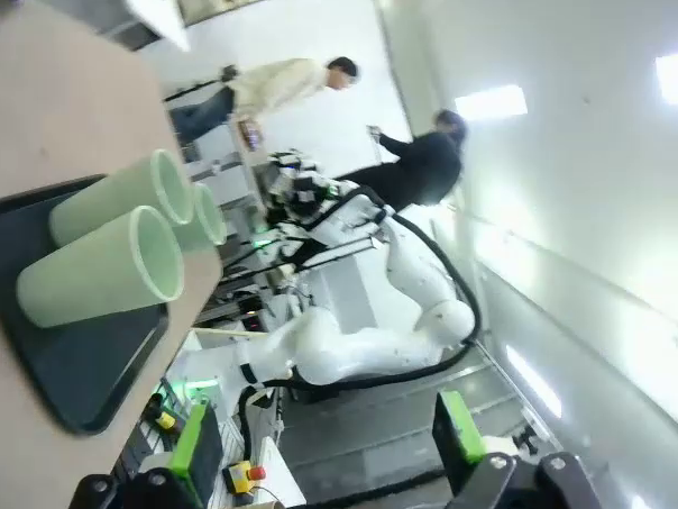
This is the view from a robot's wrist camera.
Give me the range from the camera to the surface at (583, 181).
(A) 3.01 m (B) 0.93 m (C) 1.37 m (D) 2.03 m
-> D
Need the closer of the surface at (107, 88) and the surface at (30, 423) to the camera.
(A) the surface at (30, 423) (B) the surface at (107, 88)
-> A
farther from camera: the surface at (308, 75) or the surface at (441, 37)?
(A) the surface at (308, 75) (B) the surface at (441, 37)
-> B
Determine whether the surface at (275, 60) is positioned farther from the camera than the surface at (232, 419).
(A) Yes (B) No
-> A
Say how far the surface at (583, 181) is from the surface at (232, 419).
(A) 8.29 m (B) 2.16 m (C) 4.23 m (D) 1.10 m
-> B
